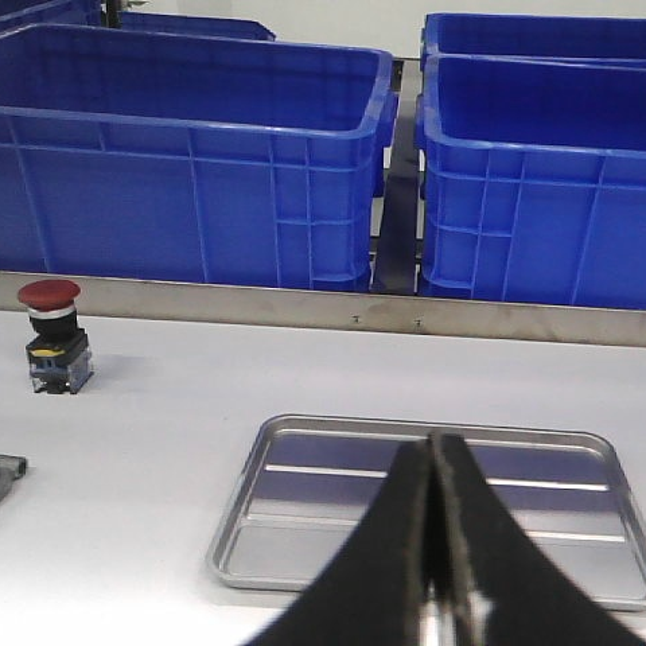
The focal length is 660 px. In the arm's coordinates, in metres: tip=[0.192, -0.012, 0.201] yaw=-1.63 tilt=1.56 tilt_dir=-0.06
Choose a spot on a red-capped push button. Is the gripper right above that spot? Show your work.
Red-capped push button: pixel (42, 295)
Where the gripper would land: below the picture
Error right in the picture ≈ -0.256 m
Error up in the picture ≈ 0.328 m
Picture right, in the arm's axes = (cos(yaw), sin(yaw)) = (cos(-1.63), sin(-1.63)) = (-0.059, -0.998)
Picture up, in the arm's axes = (-sin(yaw), cos(yaw)) = (0.998, -0.059)
Move = error right * picture right + error up * picture up = -0.256 * (-0.059, -0.998) + 0.328 * (0.998, -0.059) = (0.342, 0.236) m
Target = tip + move = (0.192, -0.012) + (0.342, 0.236) = (0.534, 0.224) m
Length of the move = sqrt(0.342^2 + 0.236^2) = 0.416 m
Lined up (within 0.02 m)? 0.416 >= 0.02, so no
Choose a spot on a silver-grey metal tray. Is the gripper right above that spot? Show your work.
Silver-grey metal tray: pixel (311, 477)
Where the gripper would land: below the picture
Error right in the picture ≈ -0.060 m
Error up in the picture ≈ 0.248 m
Picture right, in the arm's axes = (cos(yaw), sin(yaw)) = (cos(-1.63), sin(-1.63)) = (-0.059, -0.998)
Picture up, in the arm's axes = (-sin(yaw), cos(yaw)) = (0.998, -0.059)
Move = error right * picture right + error up * picture up = -0.060 * (-0.059, -0.998) + 0.248 * (0.998, -0.059) = (0.251, 0.045) m
Target = tip + move = (0.192, -0.012) + (0.251, 0.045) = (0.443, 0.033) m
Length of the move = sqrt(0.251^2 + 0.045^2) = 0.255 m
Lined up (within 0.02 m)? 0.255 >= 0.02, so no
